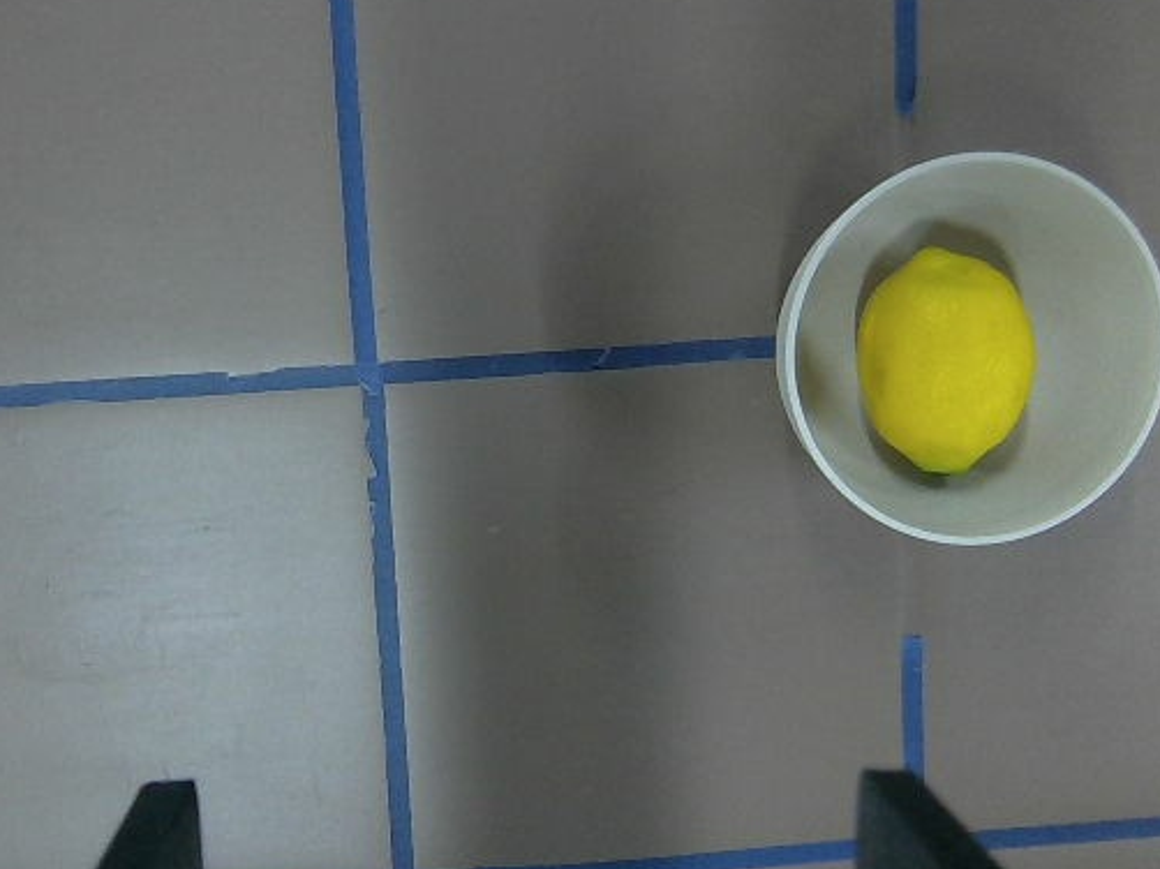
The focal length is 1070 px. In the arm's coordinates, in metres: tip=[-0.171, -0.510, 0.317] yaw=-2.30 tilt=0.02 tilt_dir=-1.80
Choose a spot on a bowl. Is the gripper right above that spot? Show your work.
Bowl: at (1024, 213)
Where the gripper would land: (454, 470)
Gap right in the image ≈ 0.235 m
Gap up in the image ≈ 0.109 m
Image right, in the arm's axes = (cos(yaw), sin(yaw)) = (cos(-2.30), sin(-2.30)) = (-0.666, -0.746)
Image up, in the arm's axes = (-sin(yaw), cos(yaw)) = (0.746, -0.666)
Move = gap right · image right + gap up · image up = 0.235 · (-0.666, -0.746) + 0.109 · (0.746, -0.666) = (-0.075, -0.248) m
New position = tip + move = (-0.171, -0.510) + (-0.075, -0.248) = (-0.246, -0.758) m
Distance to move = √((-0.075)² + (-0.248)²) = 0.259 m
Lined up (within 0.02 m)? 0.259 ≥ 0.02, so no
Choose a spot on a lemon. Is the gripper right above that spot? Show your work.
Lemon: at (948, 357)
Where the gripper would land: (454, 470)
Gap right in the image ≈ 0.198 m
Gap up in the image ≈ 0.051 m
Image right, in the arm's axes = (cos(yaw), sin(yaw)) = (cos(-2.30), sin(-2.30)) = (-0.666, -0.746)
Image up, in the arm's axes = (-sin(yaw), cos(yaw)) = (0.746, -0.666)
Move = gap right · image right + gap up · image up = 0.198 · (-0.666, -0.746) + 0.051 · (0.746, -0.666) = (-0.094, -0.182) m
New position = tip + move = (-0.171, -0.510) + (-0.094, -0.182) = (-0.265, -0.692) m
Distance to move = √((-0.094)² + (-0.182)²) = 0.205 m
Lined up (within 0.02 m)? 0.205 ≥ 0.02, so no
